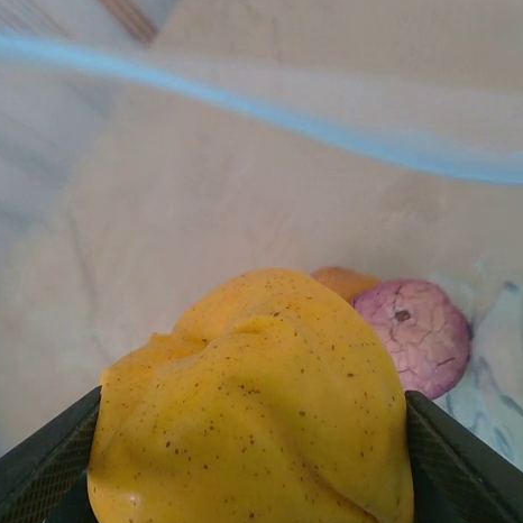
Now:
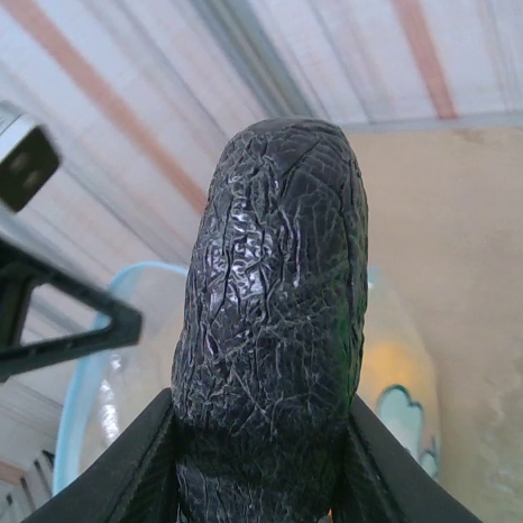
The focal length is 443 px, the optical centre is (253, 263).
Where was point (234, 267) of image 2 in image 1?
moved
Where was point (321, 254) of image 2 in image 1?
moved
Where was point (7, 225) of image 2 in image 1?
out of view
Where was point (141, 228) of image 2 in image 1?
[14, 26]
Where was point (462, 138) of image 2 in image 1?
out of view
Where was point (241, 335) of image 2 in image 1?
moved
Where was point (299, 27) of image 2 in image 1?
out of view
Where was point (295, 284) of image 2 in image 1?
moved
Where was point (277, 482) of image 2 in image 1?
moved
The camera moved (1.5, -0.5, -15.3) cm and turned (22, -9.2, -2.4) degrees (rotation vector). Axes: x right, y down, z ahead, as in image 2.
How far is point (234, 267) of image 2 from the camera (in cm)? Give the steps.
In image 1: it moved, so can't triangulate
Depth ≈ 8.0 cm
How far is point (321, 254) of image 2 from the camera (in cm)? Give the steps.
In image 1: it moved, so can't triangulate
Depth ≈ 8.0 cm
